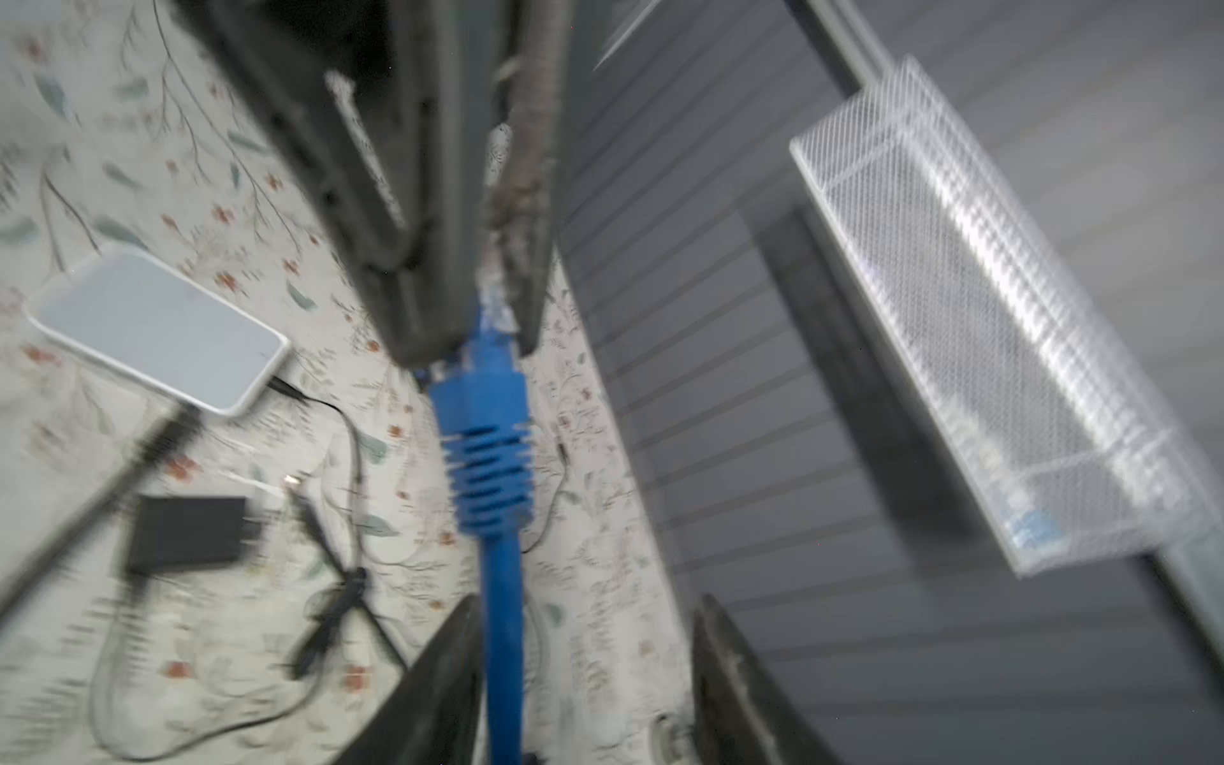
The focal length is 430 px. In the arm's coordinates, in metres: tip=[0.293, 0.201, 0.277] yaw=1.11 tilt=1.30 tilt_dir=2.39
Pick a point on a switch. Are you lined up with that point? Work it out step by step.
Switch: pixel (157, 323)
Where the gripper would land, going straight down: (224, 709)
Gap right in the picture ≈ -0.123 m
Gap up in the picture ≈ 0.171 m
Picture right, in the arm's axes = (cos(yaw), sin(yaw)) = (cos(1.11), sin(1.11)) = (0.445, 0.896)
Picture up, in the arm's axes = (-sin(yaw), cos(yaw)) = (-0.896, 0.445)
Move = gap right × picture right + gap up × picture up = -0.123 × (0.445, 0.896) + 0.171 × (-0.896, 0.445) = (-0.208, -0.034) m
New position = tip + move = (0.293, 0.201) + (-0.208, -0.034) = (0.085, 0.167) m
Length of the move = √((-0.208)² + (-0.034)²) = 0.211 m
Lined up (within 0.02 m)? 0.211 ≥ 0.02, so no
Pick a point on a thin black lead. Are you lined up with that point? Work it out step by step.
Thin black lead: pixel (333, 409)
Where the gripper would land, going straight down: (224, 709)
Gap right in the picture ≈ -0.011 m (measured parallel to the ground, though from here the point appears right of the landing spot)
Gap up in the picture ≈ 0.180 m
Picture right, in the arm's axes = (cos(yaw), sin(yaw)) = (cos(1.11), sin(1.11)) = (0.445, 0.896)
Picture up, in the arm's axes = (-sin(yaw), cos(yaw)) = (-0.896, 0.445)
Move = gap right × picture right + gap up × picture up = -0.011 × (0.445, 0.896) + 0.180 × (-0.896, 0.445) = (-0.166, 0.070) m
New position = tip + move = (0.293, 0.201) + (-0.166, 0.070) = (0.127, 0.271) m
Length of the move = √((-0.166)² + 0.070²) = 0.180 m
Lined up (within 0.02 m)? 0.180 ≥ 0.02, so no
